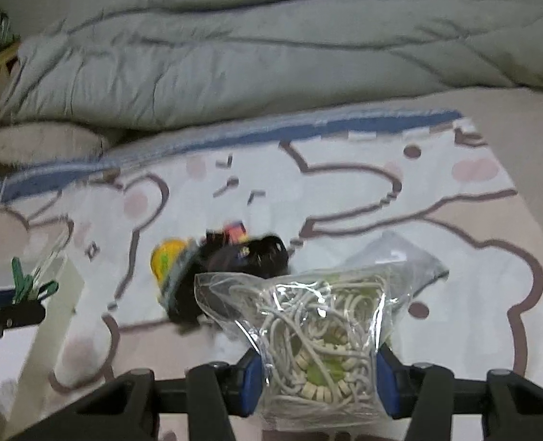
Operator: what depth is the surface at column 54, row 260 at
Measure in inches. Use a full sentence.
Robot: The range from the camera to the surface at column 54, row 260 is 16 inches.
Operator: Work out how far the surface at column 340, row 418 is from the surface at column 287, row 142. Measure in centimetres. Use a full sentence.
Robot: Going straight from the surface at column 340, row 418 to the surface at column 287, row 142 covers 42 centimetres.
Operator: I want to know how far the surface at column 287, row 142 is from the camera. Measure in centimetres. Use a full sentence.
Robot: From the viewpoint of this photo, the surface at column 287, row 142 is 49 centimetres away.
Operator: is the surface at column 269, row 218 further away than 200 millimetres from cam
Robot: yes
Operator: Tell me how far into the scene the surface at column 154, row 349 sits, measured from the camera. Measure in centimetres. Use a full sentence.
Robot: The surface at column 154, row 349 lies at roughly 32 centimetres from the camera.
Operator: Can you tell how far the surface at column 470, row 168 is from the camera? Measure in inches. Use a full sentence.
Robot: The distance from the camera to the surface at column 470, row 168 is 16 inches.
